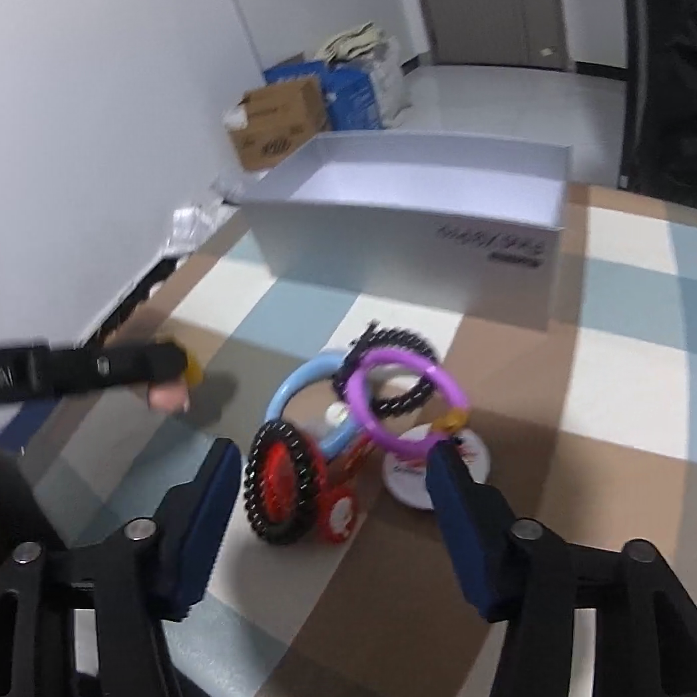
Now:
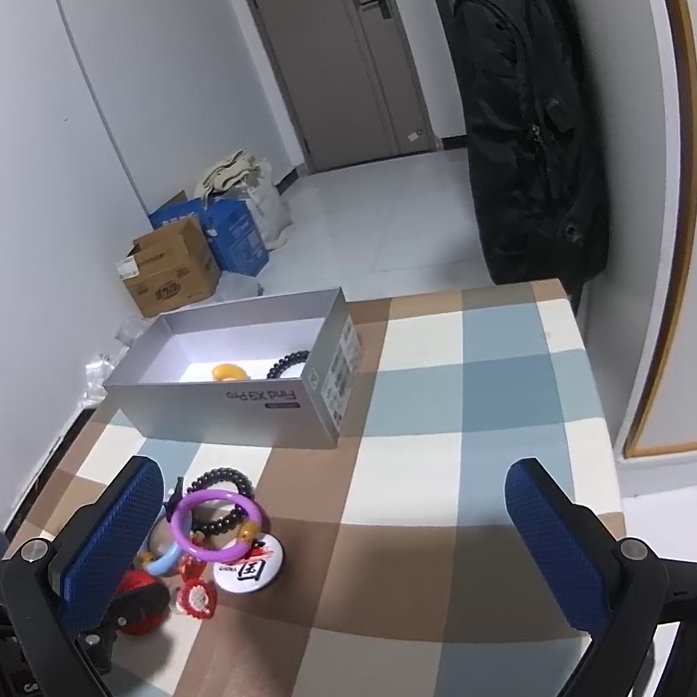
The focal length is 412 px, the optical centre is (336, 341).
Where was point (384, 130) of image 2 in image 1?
[517, 39]
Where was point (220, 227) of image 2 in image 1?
[340, 93]
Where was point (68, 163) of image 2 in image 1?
[182, 8]
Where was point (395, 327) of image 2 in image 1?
[598, 215]
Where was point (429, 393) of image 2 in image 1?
[648, 296]
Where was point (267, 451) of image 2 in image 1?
[456, 318]
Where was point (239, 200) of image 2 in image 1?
[363, 72]
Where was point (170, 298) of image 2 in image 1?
[277, 155]
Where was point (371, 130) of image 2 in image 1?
[503, 35]
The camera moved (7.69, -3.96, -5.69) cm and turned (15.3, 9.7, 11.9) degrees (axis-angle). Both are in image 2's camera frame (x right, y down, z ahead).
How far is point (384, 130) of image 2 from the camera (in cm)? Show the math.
In image 1: (517, 39)
Lens distortion: too large to triangulate
Depth by eye ~ 227.3 cm
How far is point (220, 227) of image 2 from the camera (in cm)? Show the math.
In image 1: (340, 93)
Lens distortion: too large to triangulate
Depth by eye ~ 133.6 cm
